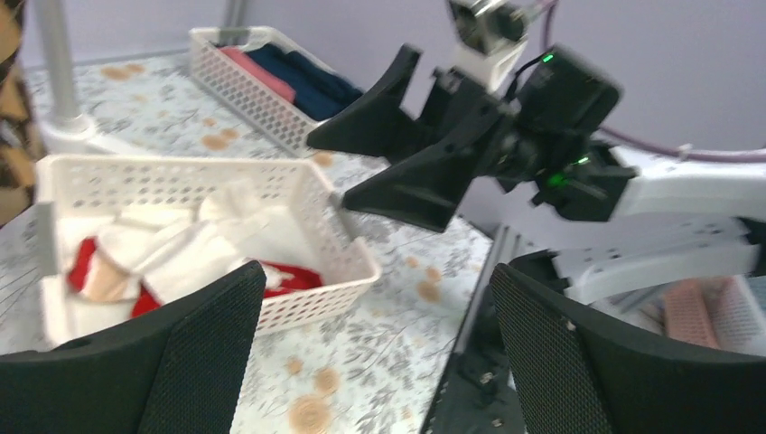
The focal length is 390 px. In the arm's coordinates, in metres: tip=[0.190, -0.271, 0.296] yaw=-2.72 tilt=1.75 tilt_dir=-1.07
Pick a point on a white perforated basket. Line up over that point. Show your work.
White perforated basket: at (88, 184)
Spot straight below the gripper: below the picture
Offset right in the picture ≈ -0.231 m
Offset up in the picture ≈ 0.231 m
Picture right, in the arm's axes = (cos(yaw), sin(yaw)) = (cos(-2.72), sin(-2.72)) = (-0.912, -0.409)
Picture up, in the arm's axes = (-sin(yaw), cos(yaw)) = (0.409, -0.912)
Move = offset right × picture right + offset up × picture up = -0.231 × (-0.912, -0.409) + 0.231 × (0.409, -0.912) = (0.305, -0.116) m
Goal = tip + move = (0.190, -0.271) + (0.305, -0.116) = (0.495, -0.387) m
Distance to move = √(0.305² + (-0.116)²) = 0.326 m
Already lined up (within 0.02 m)? 0.326 ≥ 0.02, so no
